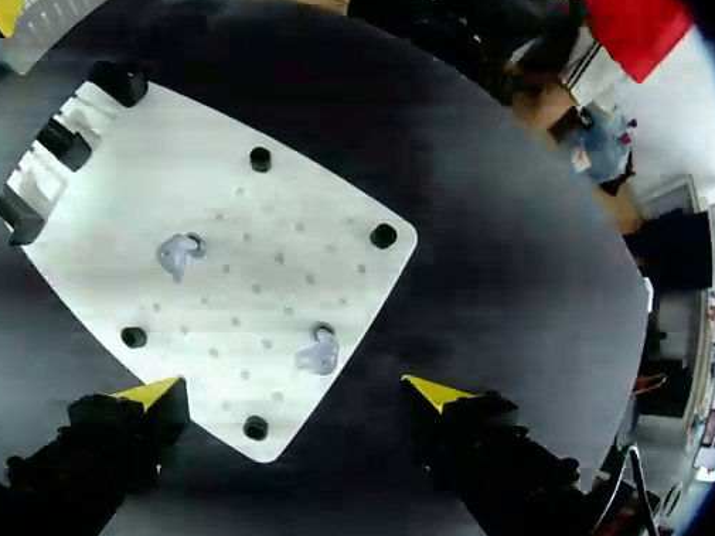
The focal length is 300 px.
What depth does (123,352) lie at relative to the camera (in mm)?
123

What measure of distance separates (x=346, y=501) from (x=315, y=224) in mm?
168

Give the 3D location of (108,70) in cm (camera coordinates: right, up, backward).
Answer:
(-16.9, 15.0, -12.2)

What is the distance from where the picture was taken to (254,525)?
0.411 feet

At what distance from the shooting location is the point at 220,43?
7.09 inches

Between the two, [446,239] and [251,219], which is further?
[446,239]

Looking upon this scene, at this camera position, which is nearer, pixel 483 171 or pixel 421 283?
pixel 421 283

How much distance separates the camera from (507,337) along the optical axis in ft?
0.615

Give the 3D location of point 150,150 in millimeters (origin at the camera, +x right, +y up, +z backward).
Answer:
(-126, 77, -146)

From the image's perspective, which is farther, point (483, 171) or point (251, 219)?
point (483, 171)

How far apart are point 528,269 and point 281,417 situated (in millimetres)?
197

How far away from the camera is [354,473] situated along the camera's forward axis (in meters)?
0.147

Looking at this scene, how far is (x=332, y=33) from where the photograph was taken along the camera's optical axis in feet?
0.678

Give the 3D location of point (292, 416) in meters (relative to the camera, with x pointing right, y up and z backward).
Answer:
(-0.032, -0.078, -0.141)

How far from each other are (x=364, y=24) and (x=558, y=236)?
260mm

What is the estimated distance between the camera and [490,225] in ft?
0.654

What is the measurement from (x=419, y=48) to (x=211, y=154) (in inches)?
8.64

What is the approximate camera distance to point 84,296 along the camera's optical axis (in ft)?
0.396

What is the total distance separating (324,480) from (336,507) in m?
0.024

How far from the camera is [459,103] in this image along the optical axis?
219mm

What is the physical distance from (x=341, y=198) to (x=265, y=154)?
0.050 m
